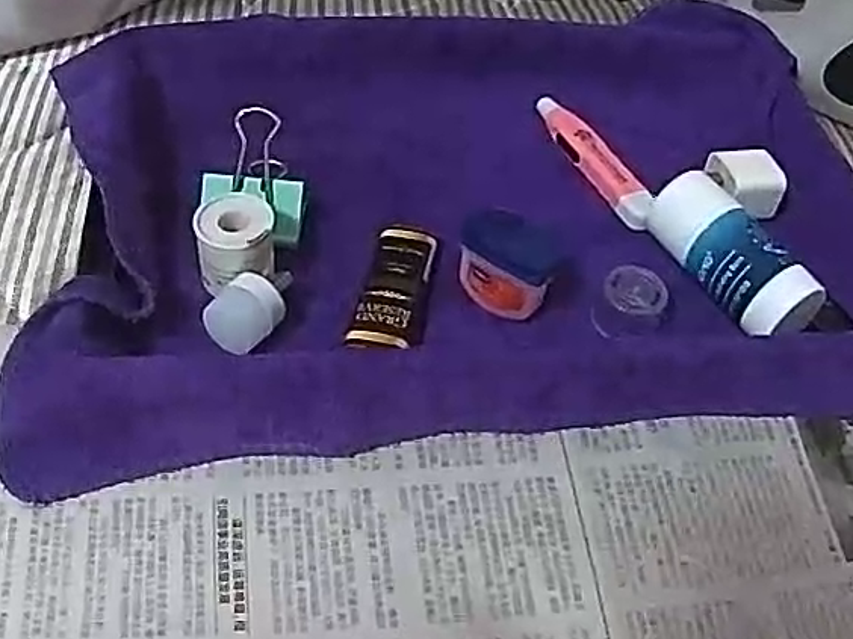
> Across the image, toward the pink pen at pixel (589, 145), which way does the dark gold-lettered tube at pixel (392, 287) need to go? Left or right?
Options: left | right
right
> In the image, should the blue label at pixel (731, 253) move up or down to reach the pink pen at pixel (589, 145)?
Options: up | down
up
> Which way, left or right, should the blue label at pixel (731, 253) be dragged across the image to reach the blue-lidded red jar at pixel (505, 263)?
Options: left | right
left
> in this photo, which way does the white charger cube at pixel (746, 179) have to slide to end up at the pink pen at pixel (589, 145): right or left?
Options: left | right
left
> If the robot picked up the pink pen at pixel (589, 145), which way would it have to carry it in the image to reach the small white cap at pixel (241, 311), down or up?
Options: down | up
down
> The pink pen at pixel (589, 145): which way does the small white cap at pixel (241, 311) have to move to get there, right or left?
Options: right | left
right
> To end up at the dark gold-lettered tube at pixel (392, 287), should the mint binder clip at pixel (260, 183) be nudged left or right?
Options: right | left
right
